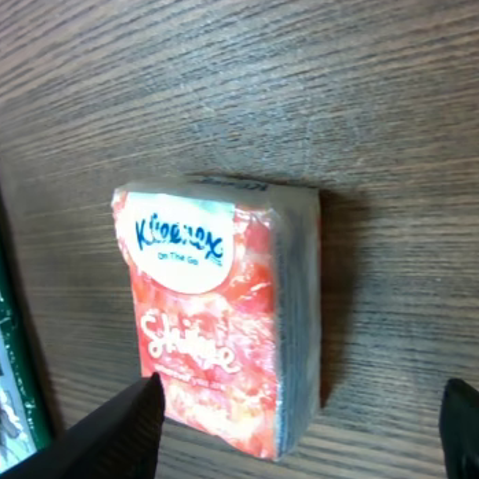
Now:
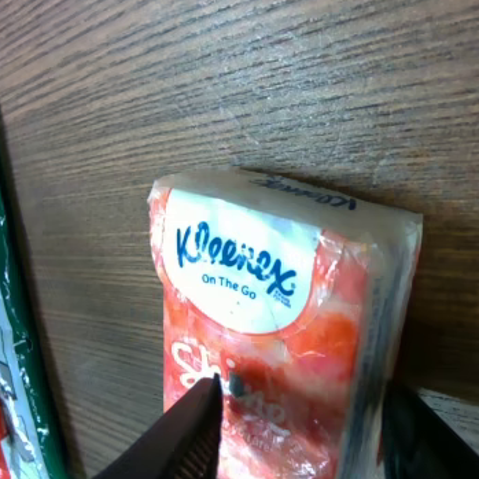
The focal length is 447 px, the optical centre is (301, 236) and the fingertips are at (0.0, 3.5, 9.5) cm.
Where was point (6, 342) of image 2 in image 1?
out of view
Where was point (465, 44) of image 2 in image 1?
[366, 19]
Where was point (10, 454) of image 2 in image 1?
out of view
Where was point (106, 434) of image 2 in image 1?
[90, 401]
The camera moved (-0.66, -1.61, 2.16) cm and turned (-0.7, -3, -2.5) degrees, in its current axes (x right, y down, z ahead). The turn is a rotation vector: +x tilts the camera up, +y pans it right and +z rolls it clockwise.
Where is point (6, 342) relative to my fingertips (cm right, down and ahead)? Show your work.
Match in image 1: out of view, so can't triangulate
Depth by eye ~ 19.9 cm
Right of the camera ~ -13.3 cm
Down from the camera ~ 4.8 cm
Offset = (right, down, depth) - fingertips = (-13.3, 4.8, 19.9) - (0.0, 3.5, 9.5) = (-13.3, 1.3, 10.4) cm
Between the fingers? no
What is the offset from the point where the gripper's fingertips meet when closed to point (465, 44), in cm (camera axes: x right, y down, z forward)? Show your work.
Match in image 1: (366, 19)
Lens distortion: small
Without the rotation = (366, 19) rotated by (0.7, 3, 2.5) degrees = (400, 14)
Parallax in x = 400 - 465 = -65 px
Pixels from centre = 400 - 301 = 99 px
Depth = (focal length * move right - pixels from centre * move ahead) / parallax = (447 * (-0.66) - 99 * 2.16) / (-65) = (-295.02 - 213.84) / (-65) = -508.86 / (-65) = 7.8 cm
Right of the camera = (x - centre x) * depth / focal length = (465 - 301) * 7.8 / 447 = 2.9 cm
Down from the camera = (y - centre y) * depth / focal length = (44 - 236) * 7.8 / 447 = -3.4 cm
Offset = (right, down, depth) - fingertips = (2.9, -3.4, 7.8) - (0.0, 3.5, 9.5) = (2.9, -6.9, -1.7) cm
Between the fingers? no
